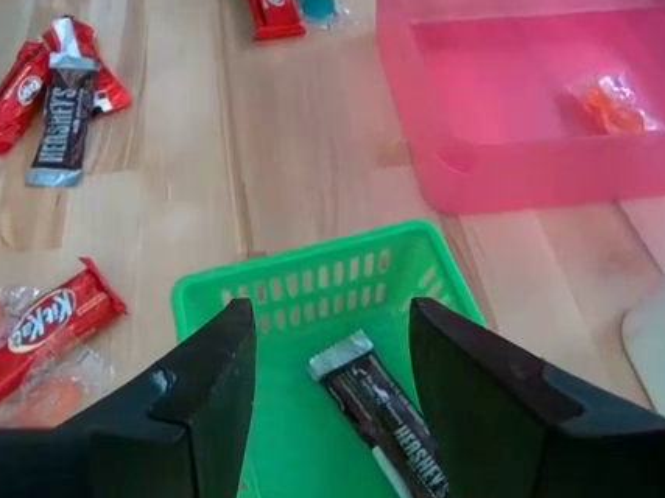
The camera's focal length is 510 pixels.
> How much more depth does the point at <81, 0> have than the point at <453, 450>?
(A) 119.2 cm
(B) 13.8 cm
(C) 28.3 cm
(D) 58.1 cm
C
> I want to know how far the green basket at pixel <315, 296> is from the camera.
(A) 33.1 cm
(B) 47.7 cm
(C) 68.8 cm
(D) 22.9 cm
D
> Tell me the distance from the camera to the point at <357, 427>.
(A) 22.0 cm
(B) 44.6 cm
A
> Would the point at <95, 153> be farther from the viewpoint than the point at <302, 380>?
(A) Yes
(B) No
A
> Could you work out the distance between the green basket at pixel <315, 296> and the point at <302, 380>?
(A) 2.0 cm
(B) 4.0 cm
B
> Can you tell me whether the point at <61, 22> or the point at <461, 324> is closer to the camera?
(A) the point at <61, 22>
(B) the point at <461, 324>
B
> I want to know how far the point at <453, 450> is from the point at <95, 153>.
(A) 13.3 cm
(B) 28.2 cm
B
